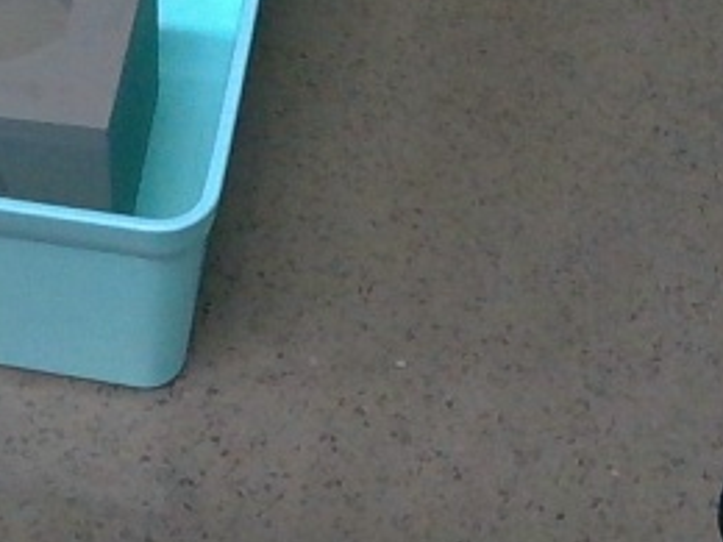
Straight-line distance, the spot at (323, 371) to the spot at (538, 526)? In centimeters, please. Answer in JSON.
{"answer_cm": 7.7}
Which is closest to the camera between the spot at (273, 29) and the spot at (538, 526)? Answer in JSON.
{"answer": "spot at (538, 526)"}
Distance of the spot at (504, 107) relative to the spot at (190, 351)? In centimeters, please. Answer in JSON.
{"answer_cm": 16.0}
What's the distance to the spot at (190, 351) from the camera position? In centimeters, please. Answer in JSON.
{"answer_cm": 35.1}
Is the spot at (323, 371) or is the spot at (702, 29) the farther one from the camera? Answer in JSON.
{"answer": "spot at (702, 29)"}
